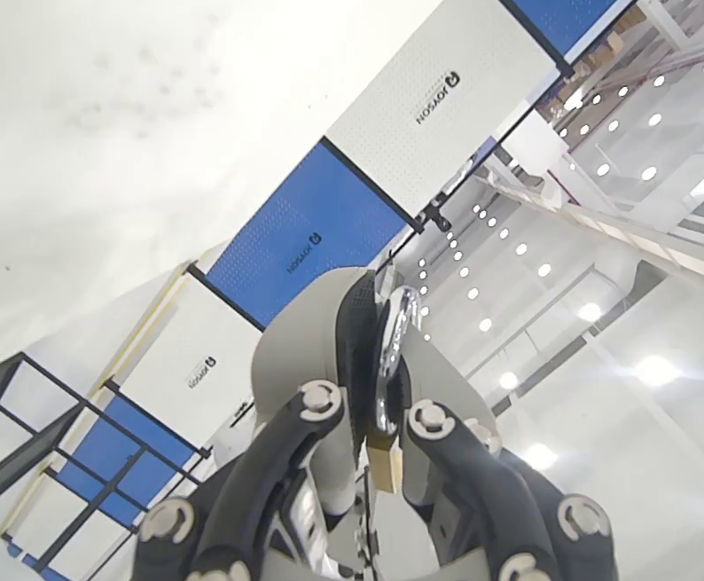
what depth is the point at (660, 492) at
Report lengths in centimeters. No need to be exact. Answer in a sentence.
The estimated depth of the point at (660, 492) from the camera is 688 centimeters.
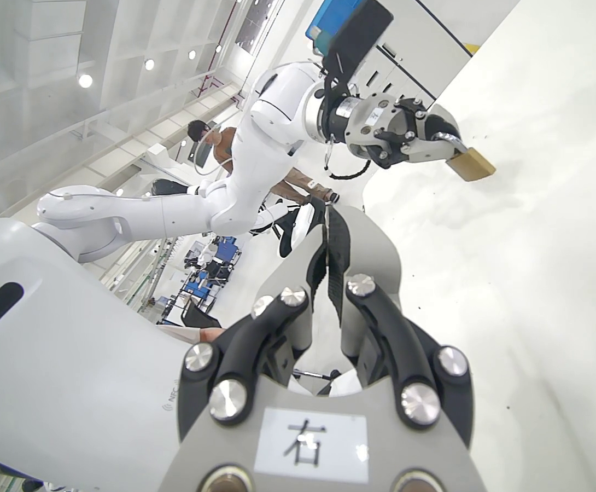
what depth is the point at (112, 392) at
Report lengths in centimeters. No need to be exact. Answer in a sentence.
The estimated depth of the point at (112, 392) from the camera is 33 centimeters.
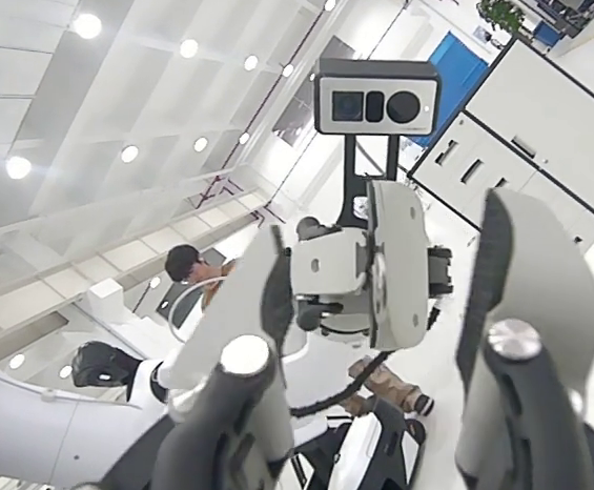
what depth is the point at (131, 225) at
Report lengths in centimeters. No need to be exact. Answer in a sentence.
The estimated depth of the point at (131, 225) from the camera is 642 centimeters.
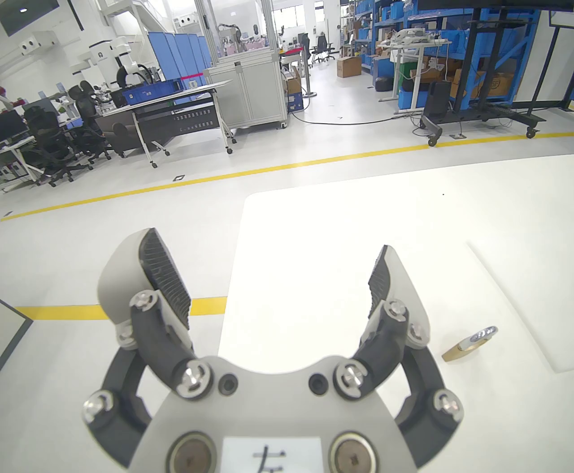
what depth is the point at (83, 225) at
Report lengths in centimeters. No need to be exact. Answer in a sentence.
The estimated depth of the point at (83, 225) from the camera is 218 centimeters.
